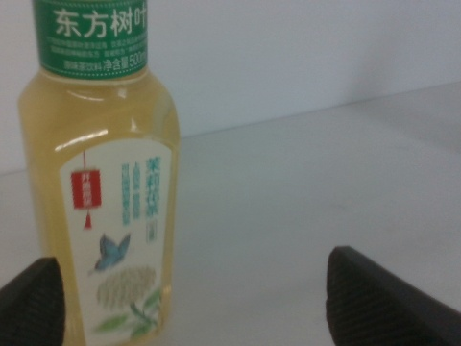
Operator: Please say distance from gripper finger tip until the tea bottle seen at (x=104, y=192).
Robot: 0.063 m
